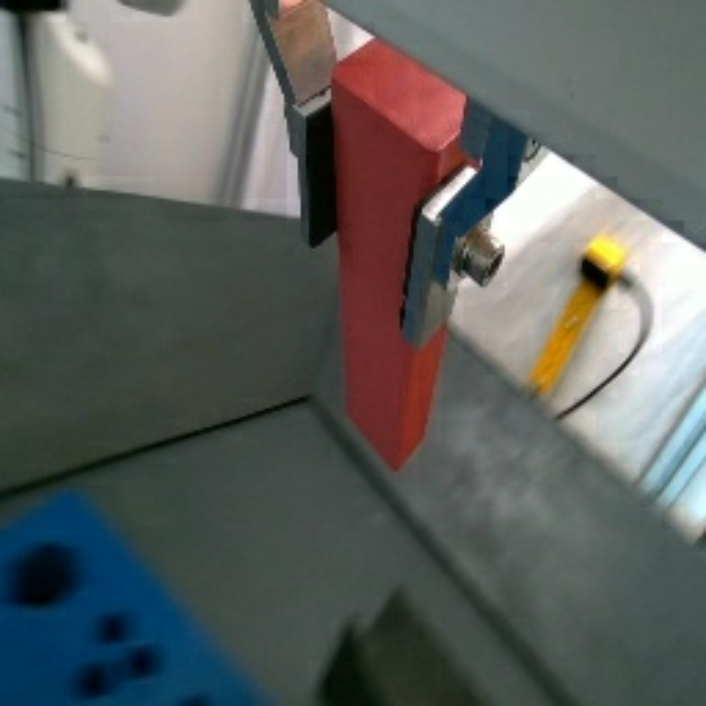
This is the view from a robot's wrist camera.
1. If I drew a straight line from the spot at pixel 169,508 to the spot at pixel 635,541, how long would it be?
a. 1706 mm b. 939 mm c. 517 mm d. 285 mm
c
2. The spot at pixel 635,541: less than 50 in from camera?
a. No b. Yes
b
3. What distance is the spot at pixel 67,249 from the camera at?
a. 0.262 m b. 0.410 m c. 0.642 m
b
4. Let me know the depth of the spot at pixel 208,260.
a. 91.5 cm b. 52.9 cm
b
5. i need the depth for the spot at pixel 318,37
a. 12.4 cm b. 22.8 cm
a
